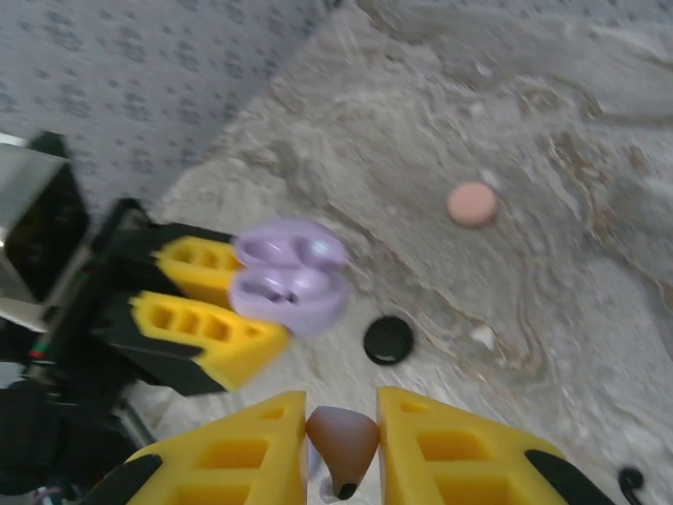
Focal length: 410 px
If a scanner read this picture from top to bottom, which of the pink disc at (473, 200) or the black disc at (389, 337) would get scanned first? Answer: the pink disc
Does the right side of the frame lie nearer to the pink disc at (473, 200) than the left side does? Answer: yes
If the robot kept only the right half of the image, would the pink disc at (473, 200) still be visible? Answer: yes
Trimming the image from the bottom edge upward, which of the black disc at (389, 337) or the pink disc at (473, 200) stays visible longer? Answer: the pink disc
